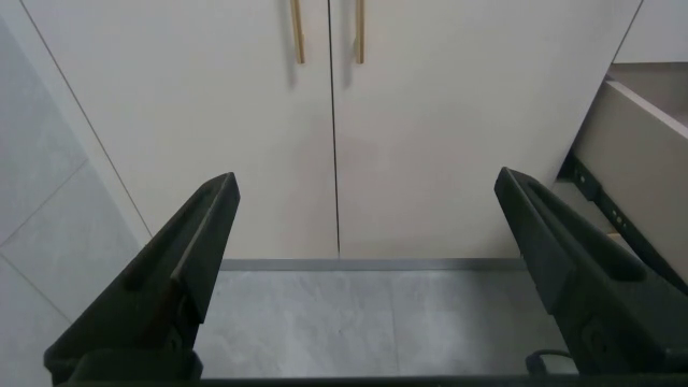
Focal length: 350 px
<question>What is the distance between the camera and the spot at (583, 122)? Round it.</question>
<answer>The z-distance from the camera to the spot at (583, 122) is 60 cm.</answer>
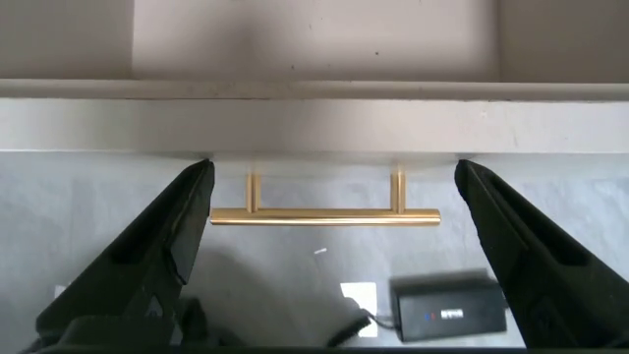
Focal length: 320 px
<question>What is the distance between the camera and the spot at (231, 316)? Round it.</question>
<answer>The z-distance from the camera to the spot at (231, 316) is 64 cm.</answer>
